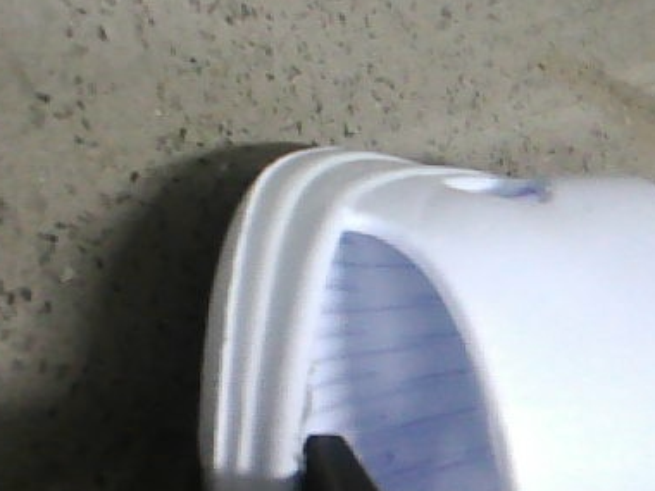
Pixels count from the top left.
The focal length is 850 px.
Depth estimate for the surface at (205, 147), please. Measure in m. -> ~0.157 m
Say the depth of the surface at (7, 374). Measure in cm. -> ~11.8 cm
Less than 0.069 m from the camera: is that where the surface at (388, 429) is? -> nope
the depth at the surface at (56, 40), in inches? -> ~5.2 in
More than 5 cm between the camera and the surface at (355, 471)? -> yep
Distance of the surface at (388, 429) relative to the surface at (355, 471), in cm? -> ~4.9 cm
